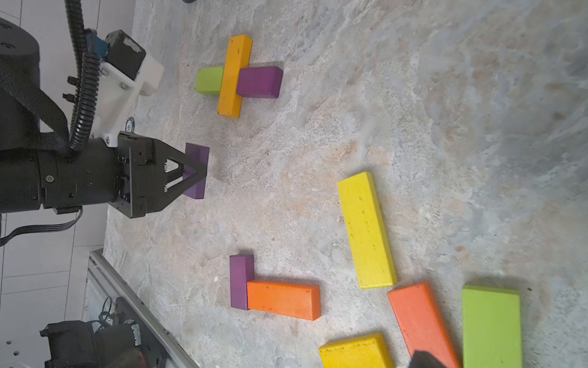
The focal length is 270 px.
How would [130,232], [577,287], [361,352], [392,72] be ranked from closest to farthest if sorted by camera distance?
[577,287] < [361,352] < [392,72] < [130,232]

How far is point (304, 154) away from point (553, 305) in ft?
0.721

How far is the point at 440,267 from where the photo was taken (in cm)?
21.3

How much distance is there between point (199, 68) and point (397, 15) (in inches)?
11.82

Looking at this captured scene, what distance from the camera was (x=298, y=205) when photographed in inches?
11.68

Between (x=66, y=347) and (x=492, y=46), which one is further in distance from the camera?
(x=66, y=347)

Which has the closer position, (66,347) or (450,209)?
(450,209)

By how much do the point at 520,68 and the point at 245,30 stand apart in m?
0.303

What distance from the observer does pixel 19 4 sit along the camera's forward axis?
527 millimetres

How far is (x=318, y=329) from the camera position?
267 mm

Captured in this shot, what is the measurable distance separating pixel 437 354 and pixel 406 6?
0.855ft

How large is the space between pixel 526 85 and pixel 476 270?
4.76 inches

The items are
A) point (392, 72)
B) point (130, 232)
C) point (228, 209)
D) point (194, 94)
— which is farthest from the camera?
point (130, 232)

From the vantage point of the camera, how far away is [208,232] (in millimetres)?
384

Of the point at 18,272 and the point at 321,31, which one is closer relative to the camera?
the point at 321,31

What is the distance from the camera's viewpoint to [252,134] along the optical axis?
349 millimetres

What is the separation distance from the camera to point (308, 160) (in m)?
0.294

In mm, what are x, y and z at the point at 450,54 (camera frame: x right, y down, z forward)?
(119, -92, 227)

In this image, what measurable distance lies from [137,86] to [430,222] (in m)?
0.294

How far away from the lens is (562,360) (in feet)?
0.558

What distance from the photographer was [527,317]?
182mm

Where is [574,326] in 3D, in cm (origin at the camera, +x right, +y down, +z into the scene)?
(16.9, 8.1, 16.9)

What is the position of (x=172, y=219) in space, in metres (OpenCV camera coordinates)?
(-0.207, 0.058, 0.445)
